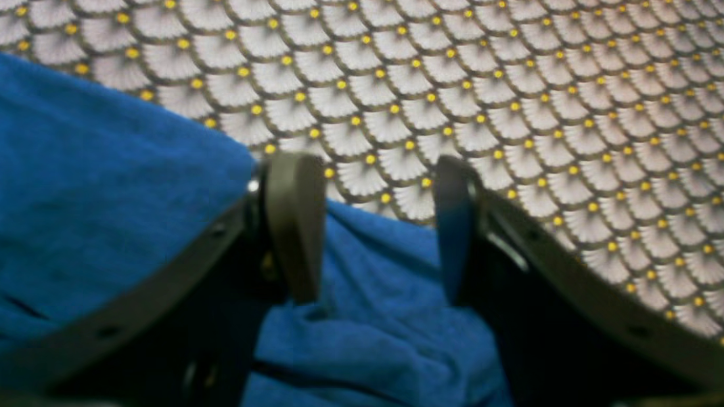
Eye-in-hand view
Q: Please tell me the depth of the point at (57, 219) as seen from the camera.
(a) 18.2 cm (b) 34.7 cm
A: (a)
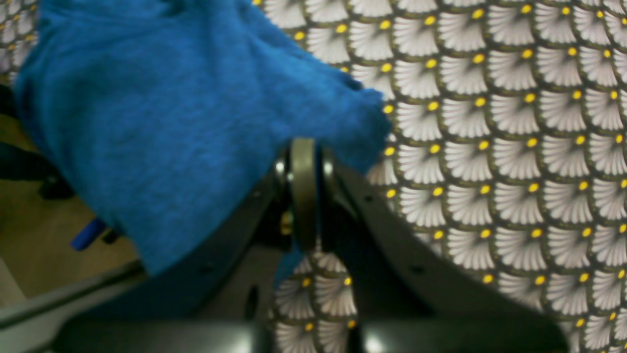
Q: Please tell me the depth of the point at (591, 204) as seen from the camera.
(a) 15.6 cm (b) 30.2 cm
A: (a)
